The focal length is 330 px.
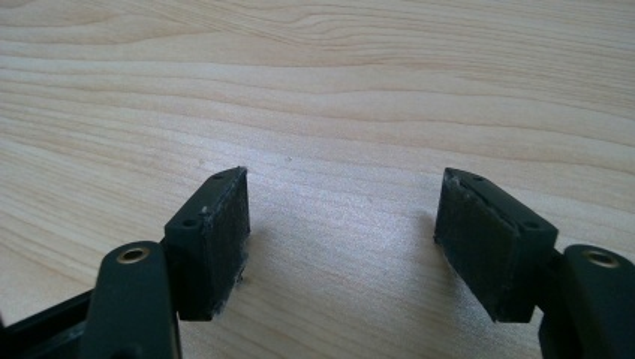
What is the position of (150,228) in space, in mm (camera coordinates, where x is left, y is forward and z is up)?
(57, 110, -17)

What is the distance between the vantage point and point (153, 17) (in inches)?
6.60

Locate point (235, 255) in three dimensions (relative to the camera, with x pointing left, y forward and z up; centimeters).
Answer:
(2.0, 8.0, -1.9)

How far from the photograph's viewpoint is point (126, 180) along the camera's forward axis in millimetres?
120

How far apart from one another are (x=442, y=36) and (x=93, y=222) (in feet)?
0.537

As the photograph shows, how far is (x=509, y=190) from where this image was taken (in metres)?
0.112

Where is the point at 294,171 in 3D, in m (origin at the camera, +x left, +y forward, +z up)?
(0.008, 0.119, 0.003)

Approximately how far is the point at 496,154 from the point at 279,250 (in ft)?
0.281

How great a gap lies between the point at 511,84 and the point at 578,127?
30 millimetres

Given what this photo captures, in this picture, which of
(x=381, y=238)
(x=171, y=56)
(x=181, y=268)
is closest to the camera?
(x=181, y=268)

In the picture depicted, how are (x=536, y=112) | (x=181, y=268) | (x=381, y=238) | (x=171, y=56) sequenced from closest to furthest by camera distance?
(x=181, y=268)
(x=381, y=238)
(x=536, y=112)
(x=171, y=56)

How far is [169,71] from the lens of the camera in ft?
0.484

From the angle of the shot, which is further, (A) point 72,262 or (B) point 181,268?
(A) point 72,262

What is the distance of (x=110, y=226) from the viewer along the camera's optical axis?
111 millimetres

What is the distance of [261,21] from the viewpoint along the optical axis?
0.162m

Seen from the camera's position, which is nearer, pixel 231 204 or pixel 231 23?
pixel 231 204

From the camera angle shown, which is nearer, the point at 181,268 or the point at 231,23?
the point at 181,268

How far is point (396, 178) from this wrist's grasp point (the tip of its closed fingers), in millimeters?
21

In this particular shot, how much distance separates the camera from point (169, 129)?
0.131 metres

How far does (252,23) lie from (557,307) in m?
0.163

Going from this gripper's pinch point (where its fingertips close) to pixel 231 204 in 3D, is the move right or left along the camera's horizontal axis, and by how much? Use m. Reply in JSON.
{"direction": "left", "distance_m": 0.028}

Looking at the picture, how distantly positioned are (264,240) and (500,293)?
0.068 meters

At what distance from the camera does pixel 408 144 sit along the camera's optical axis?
12.3 cm

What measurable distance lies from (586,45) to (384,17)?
0.300 feet

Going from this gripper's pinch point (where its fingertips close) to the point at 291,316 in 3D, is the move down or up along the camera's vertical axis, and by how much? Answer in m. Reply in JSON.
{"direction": "down", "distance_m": 0.034}

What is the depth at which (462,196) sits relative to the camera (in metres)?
0.081

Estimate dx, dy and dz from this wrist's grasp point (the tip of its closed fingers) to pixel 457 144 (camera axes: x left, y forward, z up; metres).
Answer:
(-0.044, 0.010, 0.020)
